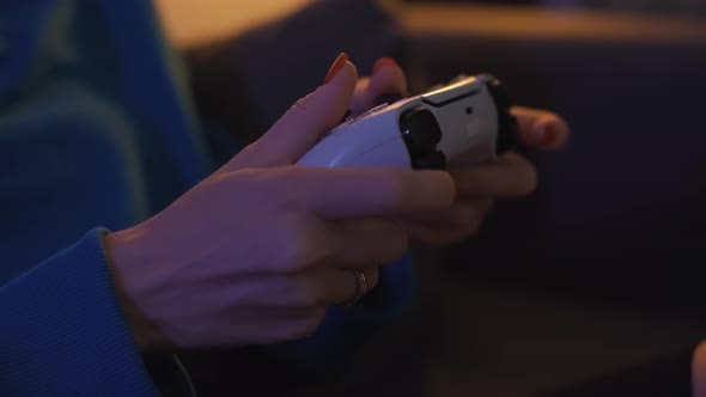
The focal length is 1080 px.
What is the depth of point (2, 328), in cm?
49.8
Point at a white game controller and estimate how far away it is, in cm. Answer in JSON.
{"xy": [424, 129], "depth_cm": 51.7}
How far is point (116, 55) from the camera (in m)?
0.719
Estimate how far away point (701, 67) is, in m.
0.775
